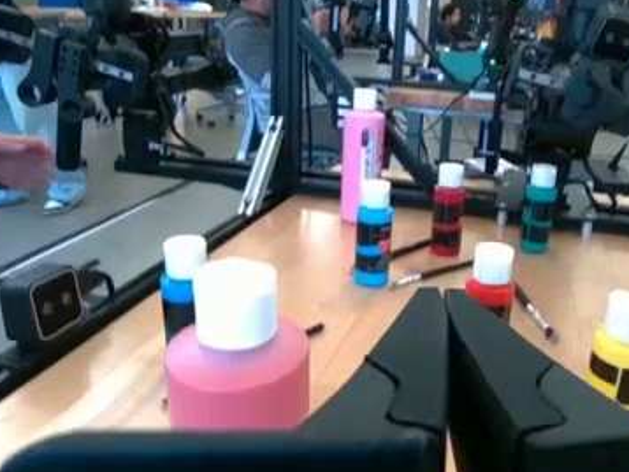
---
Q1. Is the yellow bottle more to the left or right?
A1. right

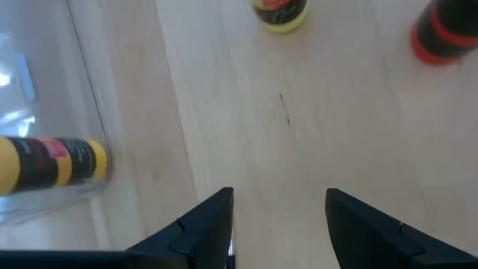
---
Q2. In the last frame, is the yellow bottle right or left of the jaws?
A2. left

